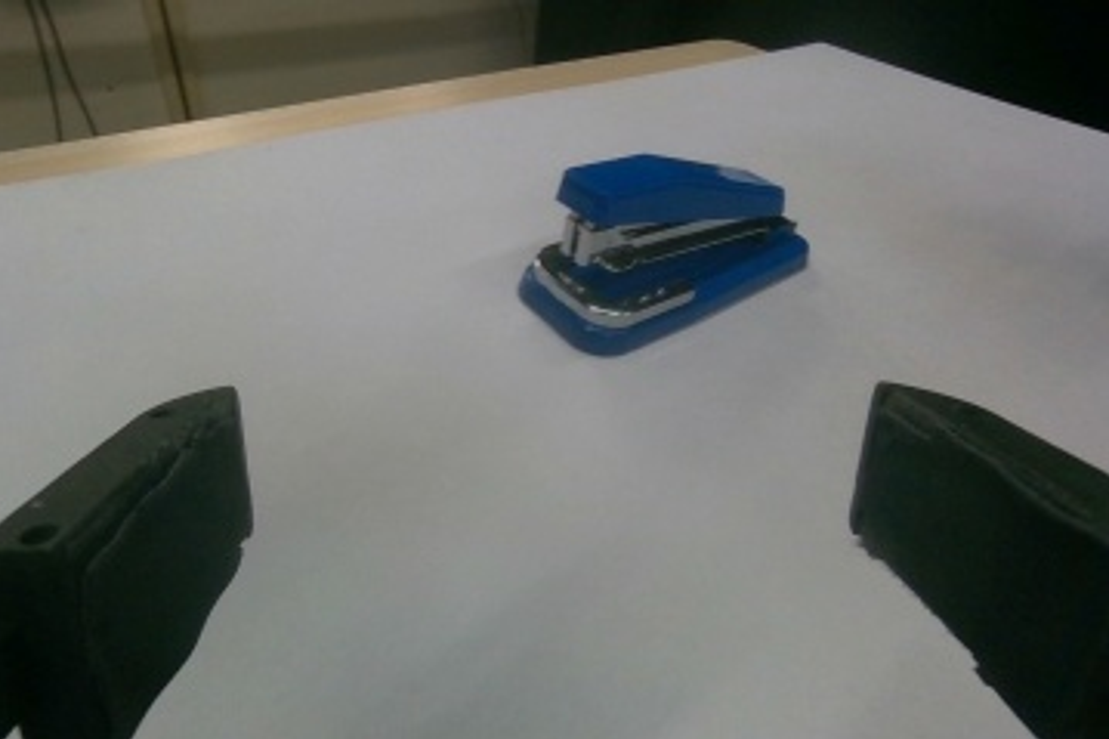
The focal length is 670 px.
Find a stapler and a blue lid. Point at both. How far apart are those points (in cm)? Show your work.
Stapler: pixel (681, 239), depth ≈ 26.8 cm
Blue lid: pixel (644, 190), depth ≈ 23.4 cm
Difference in the image plane ≈ 2.5 cm
Depth difference = 26.8 − 23.4 = 3.4 cm
Distance = √(difference in the image plane² + depth difference²) = √(2.5² + 3.4²) = 4.2 cm
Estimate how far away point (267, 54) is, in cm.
140.5
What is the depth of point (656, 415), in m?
0.23
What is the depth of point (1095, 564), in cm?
6.1
